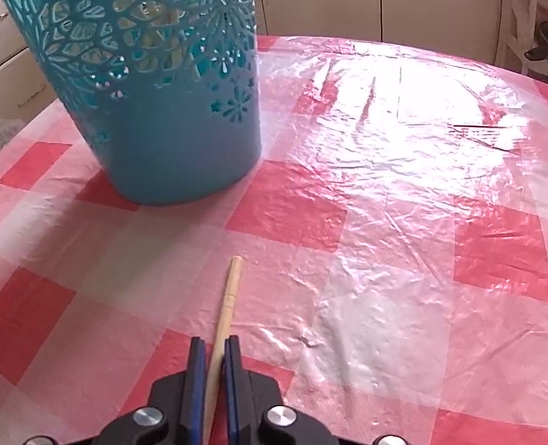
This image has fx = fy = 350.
How much distance lies between pixel (x=260, y=59) and pixel (x=443, y=147), point to point in cm?
about 19.4 centimeters
How much distance lies between the blue basket at pixel (x=156, y=70) and the table at pixel (x=419, y=235), point to point in cm?
about 13.5 centimeters
How much distance lies between pixel (x=27, y=169) and pixel (x=202, y=185), point to point in cm?
about 17.1 centimeters
How much distance lies between pixel (x=432, y=241) and pixel (x=483, y=96), point to point in cm?
about 18.1 centimeters
Tell me how far into the scene the table at pixel (x=419, y=235) sits, measured from the camera. Give it in cm.
about 15.6 centimeters
So how far away from us is pixel (x=260, y=59) in this picture in cm?
about 31.3 centimeters
Check which of the blue basket at pixel (x=156, y=70) and pixel (x=443, y=147) is farther from the camera.
pixel (x=443, y=147)
